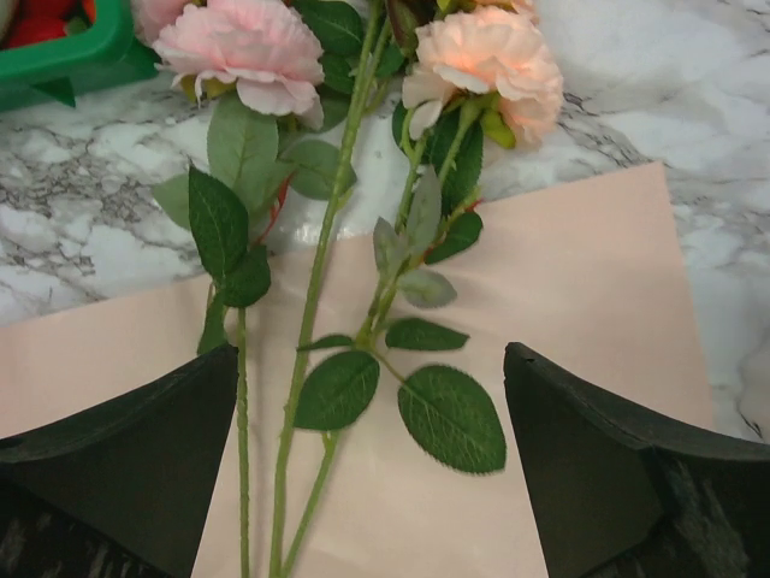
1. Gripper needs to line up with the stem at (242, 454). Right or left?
Left.
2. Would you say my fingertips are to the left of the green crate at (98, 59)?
No.
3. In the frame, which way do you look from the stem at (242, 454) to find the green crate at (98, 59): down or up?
Up.
